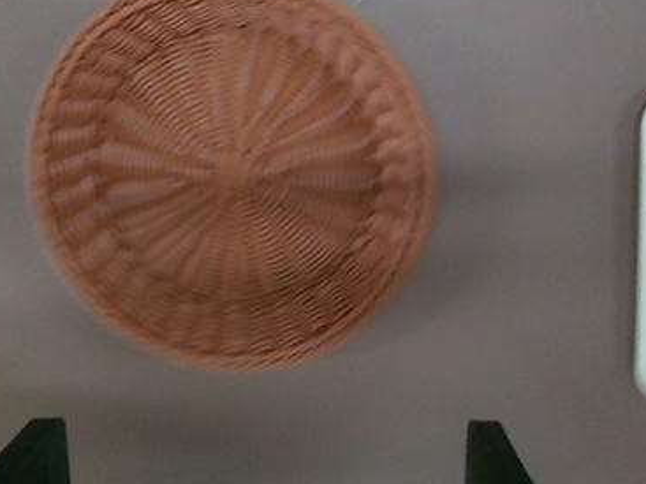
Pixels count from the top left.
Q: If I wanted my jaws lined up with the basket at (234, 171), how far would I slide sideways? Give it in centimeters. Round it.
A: left: 5
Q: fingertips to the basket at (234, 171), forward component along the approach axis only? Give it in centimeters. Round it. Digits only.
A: 38
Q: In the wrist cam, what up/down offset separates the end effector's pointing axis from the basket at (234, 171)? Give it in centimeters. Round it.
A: up: 2
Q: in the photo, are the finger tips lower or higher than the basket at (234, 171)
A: lower
